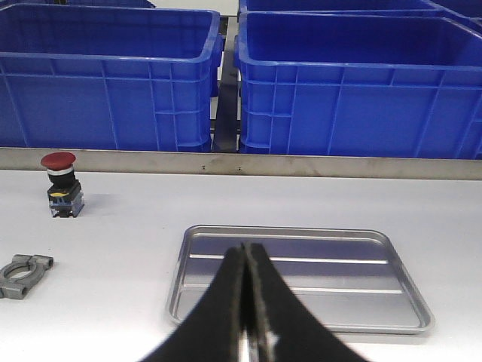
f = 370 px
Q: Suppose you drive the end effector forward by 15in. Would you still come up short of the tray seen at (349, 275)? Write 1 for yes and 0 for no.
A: 0
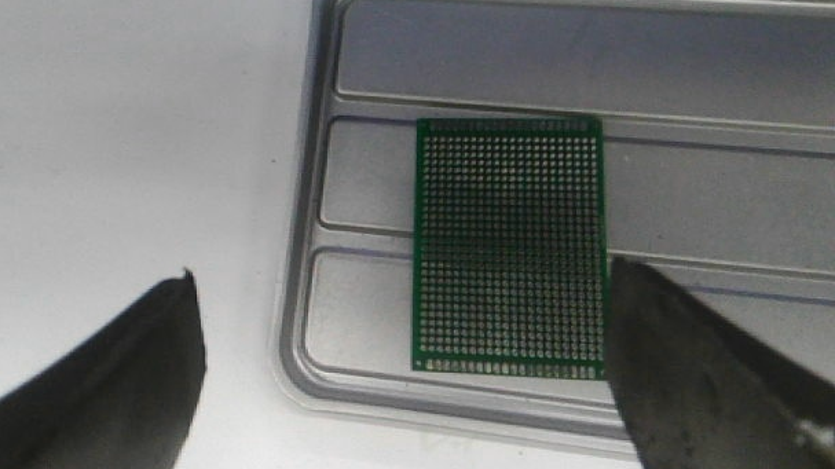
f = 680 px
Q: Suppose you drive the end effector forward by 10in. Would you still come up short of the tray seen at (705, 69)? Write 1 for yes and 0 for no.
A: 0
